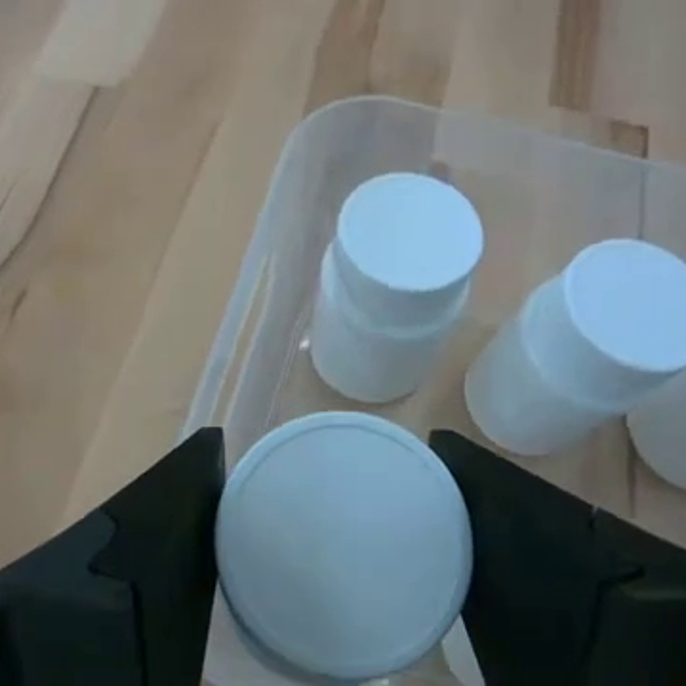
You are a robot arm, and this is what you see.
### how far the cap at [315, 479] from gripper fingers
2.1 centimeters

